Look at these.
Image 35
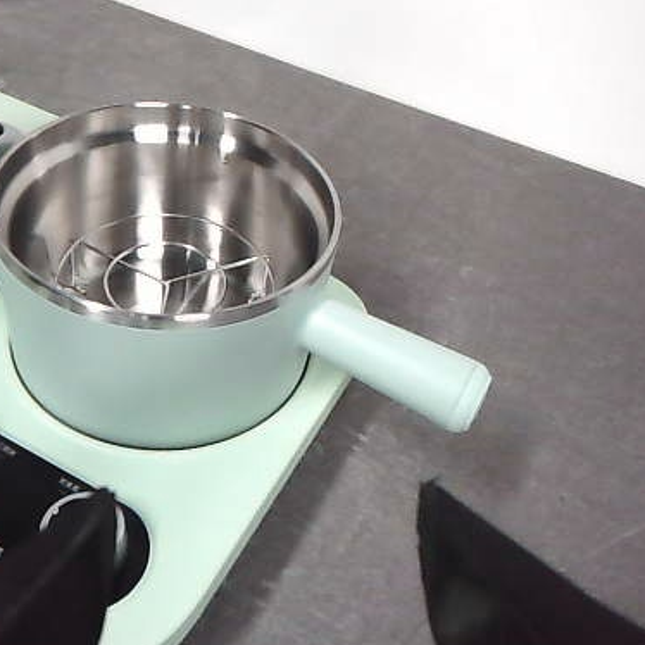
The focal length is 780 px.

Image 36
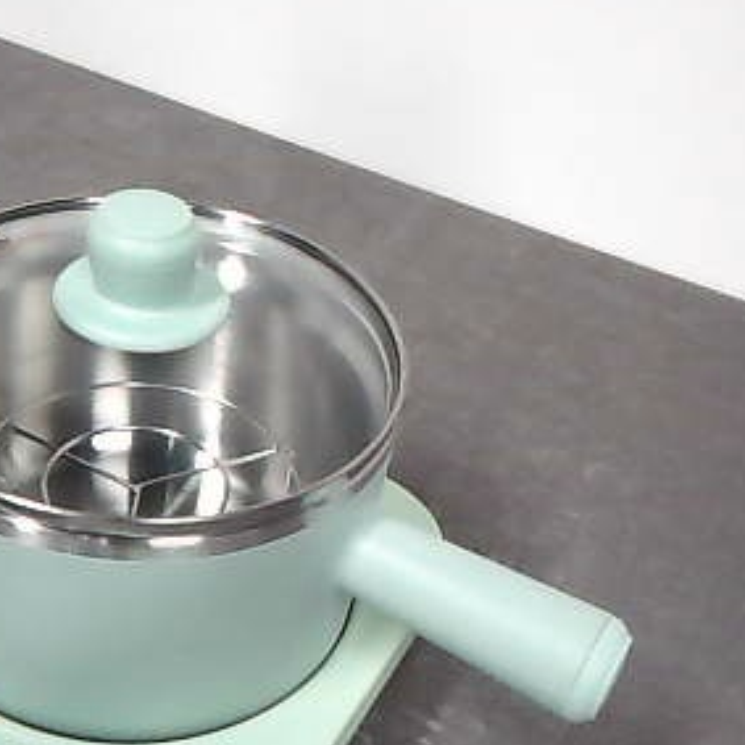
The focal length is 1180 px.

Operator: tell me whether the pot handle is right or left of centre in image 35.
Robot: right
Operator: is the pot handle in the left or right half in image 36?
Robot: right
